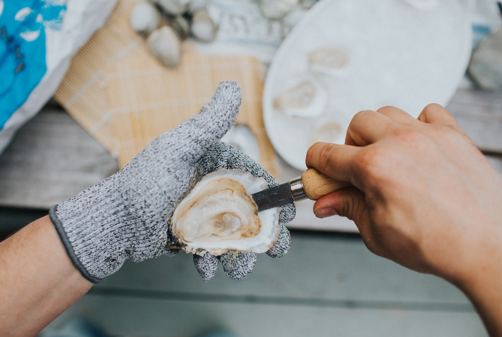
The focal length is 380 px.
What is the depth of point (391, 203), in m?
0.26
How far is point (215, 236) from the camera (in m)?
0.38
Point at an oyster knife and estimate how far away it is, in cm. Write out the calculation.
Pixel: (298, 189)
Edge pixels: (253, 199), (349, 183)
Apparent size = sqrt((349 - 253)^2 + (199 - 183)^2) = 97 px
True size ≈ 8.0 cm
Distance from the camera = focal length * true size / apparent size = 380 * 8.0 / 97 = 31.3 cm
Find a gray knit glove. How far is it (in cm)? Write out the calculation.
Pixel: (147, 194)
Edge pixels: (73, 262), (239, 102)
Apparent size = sqrt((239 - 73)^2 + (262 - 102)^2) = 231 px
True size ≈ 20.1 cm
Distance from the camera = focal length * true size / apparent size = 380 * 20.1 / 231 = 33.1 cm
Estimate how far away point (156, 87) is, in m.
0.49
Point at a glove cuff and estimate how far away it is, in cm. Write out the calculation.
Pixel: (68, 246)
Edge pixels: (48, 210), (92, 282)
Apparent size = sqrt((92 - 48)^2 + (282 - 210)^2) = 84 px
True size ≈ 7.4 cm
Distance from the camera = focal length * true size / apparent size = 380 * 7.4 / 84 = 33.5 cm
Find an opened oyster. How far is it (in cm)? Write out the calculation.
Pixel: (224, 216)
Edge pixels: (169, 224), (278, 208)
Apparent size = sqrt((278 - 169)^2 + (224 - 208)^2) = 110 px
True size ≈ 10.4 cm
Distance from the camera = focal length * true size / apparent size = 380 * 10.4 / 110 = 35.9 cm
